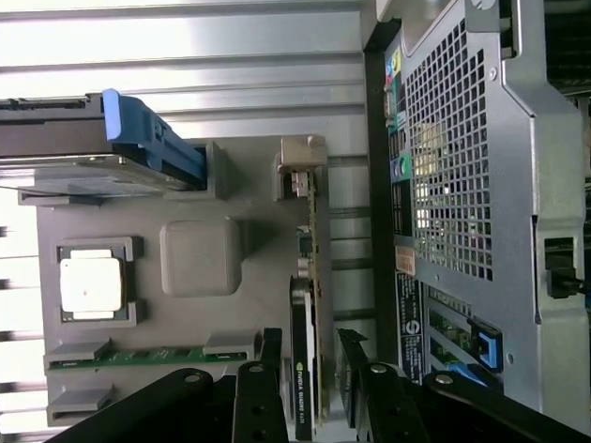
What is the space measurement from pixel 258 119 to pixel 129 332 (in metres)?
0.187

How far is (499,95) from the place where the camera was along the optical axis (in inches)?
5.24

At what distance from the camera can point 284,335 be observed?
277 millimetres

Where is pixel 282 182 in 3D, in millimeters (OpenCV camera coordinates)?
(-8, -25, 242)

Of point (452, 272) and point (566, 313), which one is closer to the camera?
point (566, 313)

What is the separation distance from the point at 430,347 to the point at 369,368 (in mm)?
179

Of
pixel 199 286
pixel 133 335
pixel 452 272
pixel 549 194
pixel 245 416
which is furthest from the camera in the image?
pixel 133 335

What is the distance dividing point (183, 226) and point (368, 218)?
0.581 feet

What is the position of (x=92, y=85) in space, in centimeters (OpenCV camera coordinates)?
(-15.5, -10.4, 28.1)

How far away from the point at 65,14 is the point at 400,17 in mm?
248

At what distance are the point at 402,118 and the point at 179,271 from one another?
173 millimetres

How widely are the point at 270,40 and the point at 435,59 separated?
0.143m

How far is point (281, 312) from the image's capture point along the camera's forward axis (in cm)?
27.9

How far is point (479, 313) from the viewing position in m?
0.155

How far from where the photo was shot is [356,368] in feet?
0.365

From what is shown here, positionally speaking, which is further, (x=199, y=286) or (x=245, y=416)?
(x=199, y=286)

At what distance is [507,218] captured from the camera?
5.22 inches

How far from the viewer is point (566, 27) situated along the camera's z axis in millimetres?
267

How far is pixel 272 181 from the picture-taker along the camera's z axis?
27.8 centimetres

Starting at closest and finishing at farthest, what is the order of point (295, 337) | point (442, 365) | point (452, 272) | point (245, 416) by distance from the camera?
point (245, 416), point (452, 272), point (295, 337), point (442, 365)

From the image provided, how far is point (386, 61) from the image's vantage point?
261 mm

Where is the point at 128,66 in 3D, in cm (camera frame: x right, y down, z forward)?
(-12.8, -11.9, 28.1)

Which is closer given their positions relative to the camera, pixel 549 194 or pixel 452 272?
pixel 549 194
